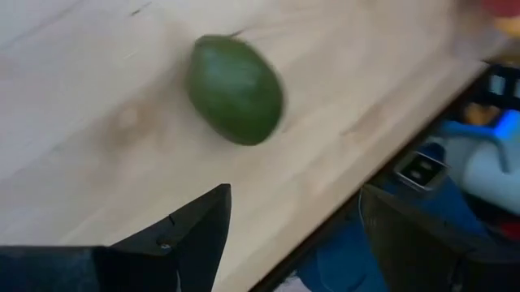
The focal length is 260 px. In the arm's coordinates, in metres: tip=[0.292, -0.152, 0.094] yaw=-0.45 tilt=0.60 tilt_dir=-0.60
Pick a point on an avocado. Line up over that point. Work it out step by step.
Avocado: pixel (234, 90)
Spot straight below the gripper: (196, 125)
Offset right in the picture ≈ 0.006 m
Offset up in the picture ≈ 0.033 m
Picture right, in the arm's axes = (cos(yaw), sin(yaw)) = (cos(-0.45), sin(-0.45)) = (0.900, -0.435)
Picture up, in the arm's axes = (-sin(yaw), cos(yaw)) = (0.435, 0.900)
Move = offset right * picture right + offset up * picture up = 0.006 * (0.900, -0.435) + 0.033 * (0.435, 0.900) = (0.020, 0.027) m
New position = tip + move = (0.292, -0.152) + (0.020, 0.027) = (0.312, -0.125) m
Distance to move = sqrt(0.020^2 + 0.027^2) = 0.034 m
Lined up before moving (within 0.02 m)? 0.034 >= 0.02, so no
